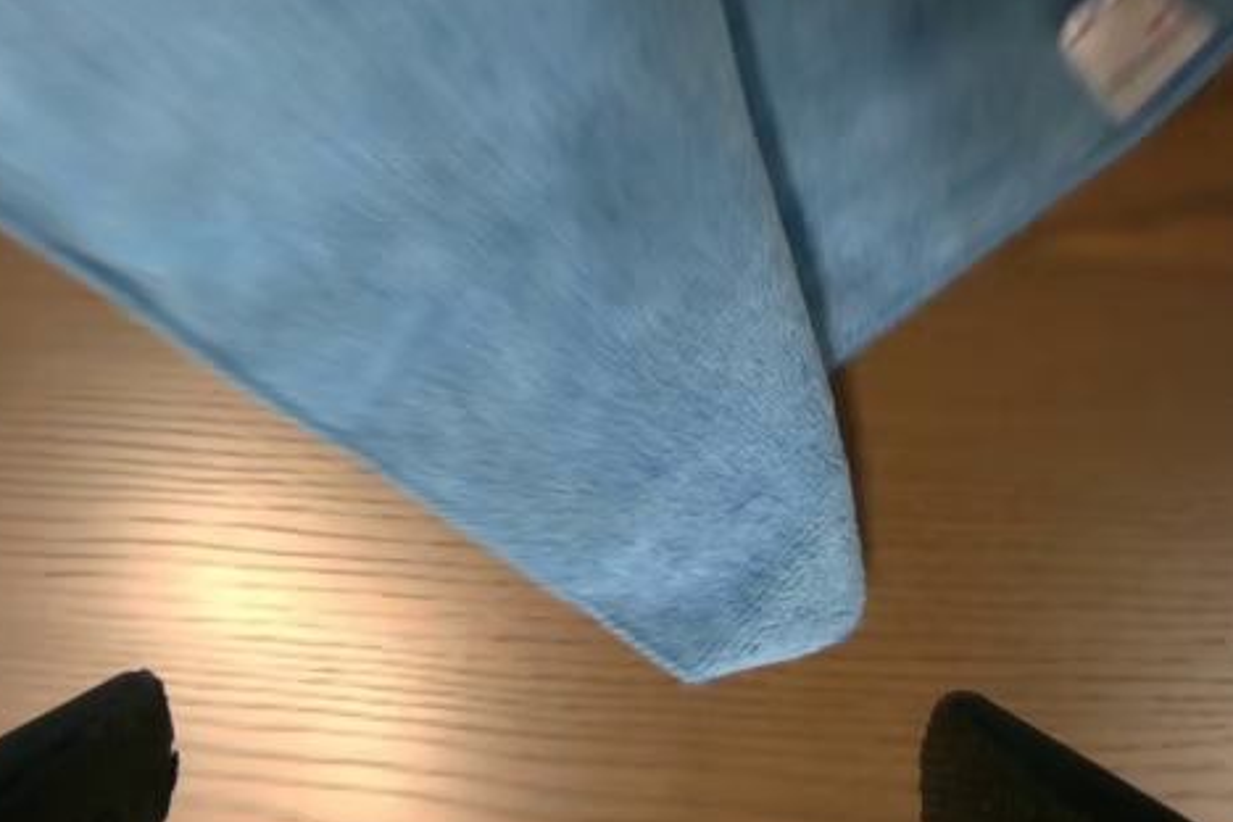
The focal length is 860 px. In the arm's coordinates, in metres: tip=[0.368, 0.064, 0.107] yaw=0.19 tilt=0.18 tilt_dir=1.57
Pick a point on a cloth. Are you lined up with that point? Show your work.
Cloth: at (496, 283)
Where the gripper would land: (528, 464)
Offset right in the picture ≈ -0.008 m
Offset up in the picture ≈ 0.043 m
Picture right, in the arm's axes = (cos(yaw), sin(yaw)) = (cos(0.19), sin(0.19)) = (0.982, 0.189)
Picture up, in the arm's axes = (-sin(yaw), cos(yaw)) = (-0.189, 0.982)
Move = offset right × picture right + offset up × picture up = -0.008 × (0.982, 0.189) + 0.043 × (-0.189, 0.982) = (-0.016, 0.041) m
Goal = tip + move = (0.368, 0.064) + (-0.016, 0.041) = (0.352, 0.105) m
Distance to move = √((-0.016)² + 0.041²) = 0.044 m
Lined up (within 0.02 m)? 0.044 ≥ 0.02, so no
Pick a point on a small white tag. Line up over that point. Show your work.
Small white tag: at (1134, 32)
Where the gripper would land: (528, 464)
Offset right in the picture ≈ 0.132 m
Offset up in the picture ≈ 0.099 m
Picture right, in the arm's axes = (cos(yaw), sin(yaw)) = (cos(0.19), sin(0.19)) = (0.982, 0.189)
Picture up, in the arm's axes = (-sin(yaw), cos(yaw)) = (-0.189, 0.982)
Move = offset right × picture right + offset up × picture up = 0.132 × (0.982, 0.189) + 0.099 × (-0.189, 0.982) = (0.111, 0.122) m
Goal = tip + move = (0.368, 0.064) + (0.111, 0.122) = (0.479, 0.186) m
Distance to move = √(0.111² + 0.122²) = 0.165 m
Lined up already (within 0.02 m)? 0.165 ≥ 0.02, so no
